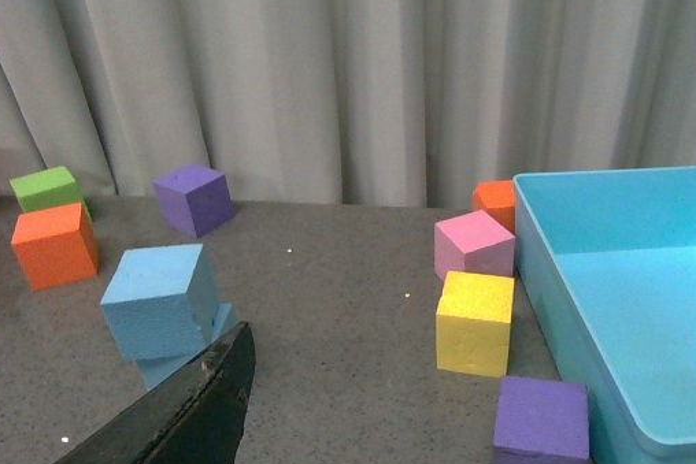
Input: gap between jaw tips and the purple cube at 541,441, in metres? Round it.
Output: 0.27
